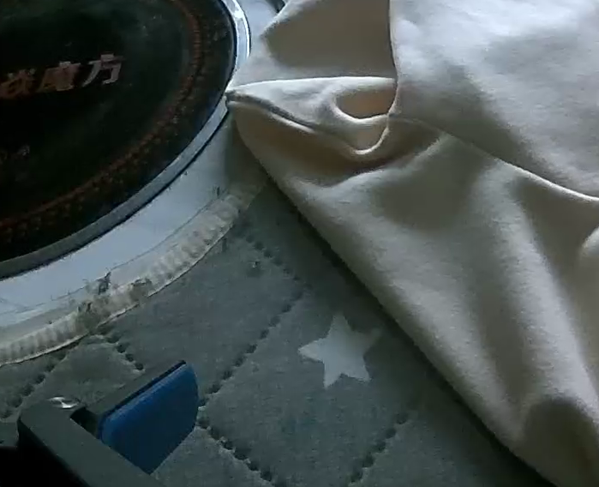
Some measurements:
| nearer the camera, the crumpled cream garment @ <537, 159> or the round cooktop @ <40, 116> | the crumpled cream garment |
| nearer the camera, the spot at pixel <368, 134> or the spot at pixel <62, 408> | the spot at pixel <62, 408> |
| nearer the camera, the spot at pixel <345, 67> or the spot at pixel <344, 424> | the spot at pixel <344, 424> |
| camera range to the spot at pixel <230, 446> | 190 mm |
| the spot at pixel <62, 408> distance from the crumpled cream garment @ <537, 159> | 168 mm |
